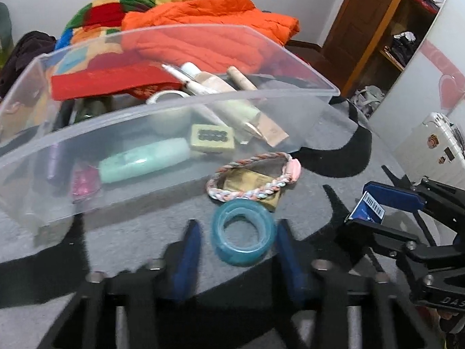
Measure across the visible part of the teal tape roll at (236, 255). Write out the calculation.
Physical size: about 4.2 cm
Edges: (241, 265), (245, 199)
Size in the image = sqrt((245 - 241)^2 + (265 - 199)^2) = 66 px
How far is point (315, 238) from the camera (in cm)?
14.2
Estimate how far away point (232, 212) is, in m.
0.129
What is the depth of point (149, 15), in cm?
40.6
